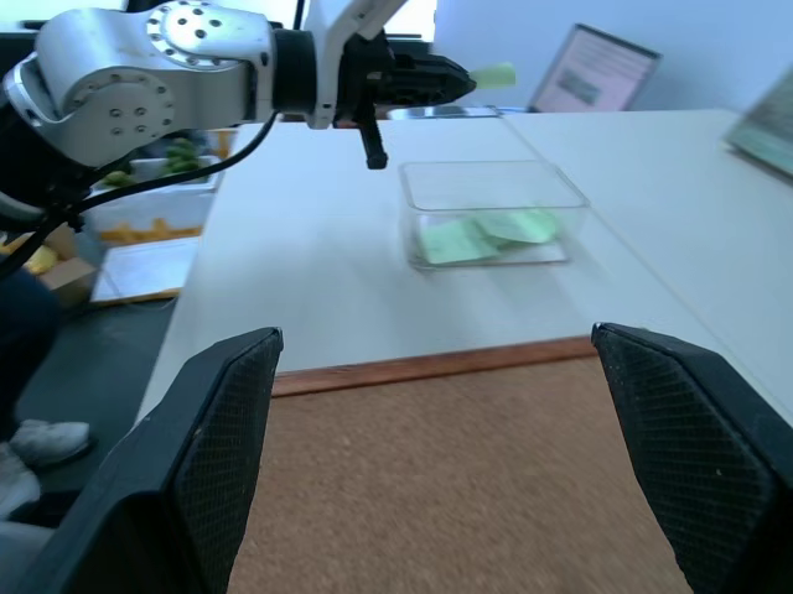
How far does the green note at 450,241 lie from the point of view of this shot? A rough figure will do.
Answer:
about 0.42 m
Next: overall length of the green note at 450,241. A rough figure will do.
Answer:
about 0.06 m
